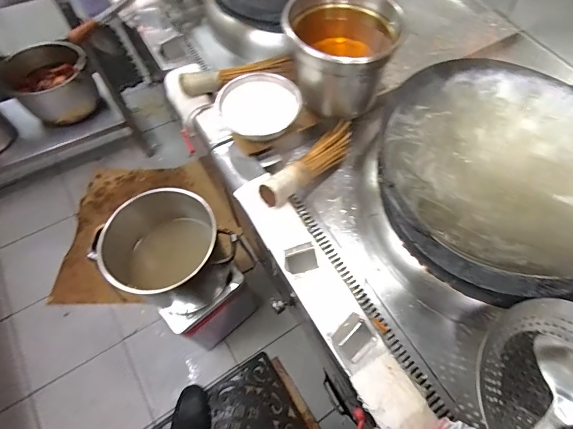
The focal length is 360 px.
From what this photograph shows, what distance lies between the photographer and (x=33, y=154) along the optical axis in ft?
5.205

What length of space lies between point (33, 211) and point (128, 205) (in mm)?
993

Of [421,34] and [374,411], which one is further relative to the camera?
[421,34]

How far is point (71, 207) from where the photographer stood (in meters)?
1.657

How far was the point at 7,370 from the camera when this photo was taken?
1366 millimetres

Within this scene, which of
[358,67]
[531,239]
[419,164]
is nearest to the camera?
[531,239]

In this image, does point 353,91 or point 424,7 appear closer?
point 353,91

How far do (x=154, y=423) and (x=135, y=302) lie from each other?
0.417 metres

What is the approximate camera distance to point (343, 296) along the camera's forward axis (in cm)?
63.1

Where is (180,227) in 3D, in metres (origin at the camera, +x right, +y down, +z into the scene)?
(-0.304, 0.034, 1.103)

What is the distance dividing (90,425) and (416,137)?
1.336 meters

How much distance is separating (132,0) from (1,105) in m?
0.881

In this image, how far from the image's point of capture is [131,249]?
102.1 cm

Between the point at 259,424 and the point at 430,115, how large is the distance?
112.3 centimetres

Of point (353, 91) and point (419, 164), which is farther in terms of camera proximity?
point (353, 91)

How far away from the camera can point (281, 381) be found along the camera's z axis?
50.60 inches

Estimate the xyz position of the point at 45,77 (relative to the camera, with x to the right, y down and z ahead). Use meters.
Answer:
(-0.940, -0.545, 1.522)

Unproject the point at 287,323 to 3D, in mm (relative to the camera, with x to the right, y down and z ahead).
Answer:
(11, 402, 1353)

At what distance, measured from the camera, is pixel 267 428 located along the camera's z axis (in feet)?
4.006

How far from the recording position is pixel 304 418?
1.206 m

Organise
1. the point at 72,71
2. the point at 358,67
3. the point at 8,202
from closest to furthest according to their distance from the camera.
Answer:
the point at 358,67, the point at 72,71, the point at 8,202

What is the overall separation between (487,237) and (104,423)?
4.318 feet

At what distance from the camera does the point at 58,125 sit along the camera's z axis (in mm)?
1604
